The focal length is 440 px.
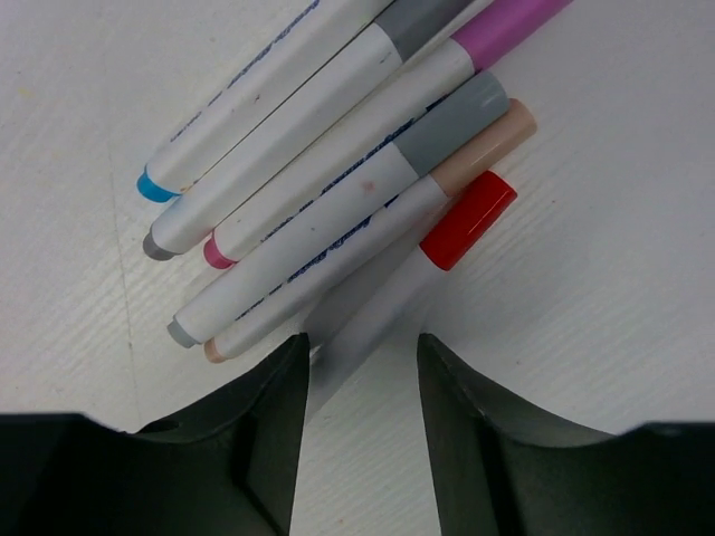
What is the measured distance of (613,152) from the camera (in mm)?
129

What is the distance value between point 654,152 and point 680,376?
0.270ft

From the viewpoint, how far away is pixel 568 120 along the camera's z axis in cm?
12.6

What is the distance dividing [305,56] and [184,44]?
0.113 feet

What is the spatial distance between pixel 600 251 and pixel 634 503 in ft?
0.391

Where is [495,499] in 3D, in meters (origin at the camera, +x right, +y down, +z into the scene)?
(0.019, 0.034, 0.065)

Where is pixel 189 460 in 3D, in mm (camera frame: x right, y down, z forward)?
(-22, 23, 55)

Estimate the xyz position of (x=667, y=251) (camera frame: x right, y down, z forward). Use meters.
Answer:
(0.096, -0.007, 0.139)

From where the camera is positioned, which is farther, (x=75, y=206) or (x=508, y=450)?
(x=75, y=206)

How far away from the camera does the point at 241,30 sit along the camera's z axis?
0.392ft

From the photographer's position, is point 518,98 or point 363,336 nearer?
point 518,98

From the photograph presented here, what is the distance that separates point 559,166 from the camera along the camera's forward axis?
0.130 m

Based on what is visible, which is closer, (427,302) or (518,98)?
(518,98)

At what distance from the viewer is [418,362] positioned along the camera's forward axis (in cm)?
14.5

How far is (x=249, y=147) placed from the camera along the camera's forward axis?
12.7 centimetres

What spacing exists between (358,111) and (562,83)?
2.28 inches

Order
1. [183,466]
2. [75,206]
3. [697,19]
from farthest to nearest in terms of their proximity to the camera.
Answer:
1. [75,206]
2. [697,19]
3. [183,466]

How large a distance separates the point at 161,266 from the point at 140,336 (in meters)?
0.029

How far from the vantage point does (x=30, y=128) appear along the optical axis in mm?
130

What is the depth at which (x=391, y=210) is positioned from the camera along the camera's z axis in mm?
127

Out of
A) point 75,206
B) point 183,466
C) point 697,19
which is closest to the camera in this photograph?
point 183,466

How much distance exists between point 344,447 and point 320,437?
1.0 cm

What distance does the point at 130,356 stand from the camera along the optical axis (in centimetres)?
15.7
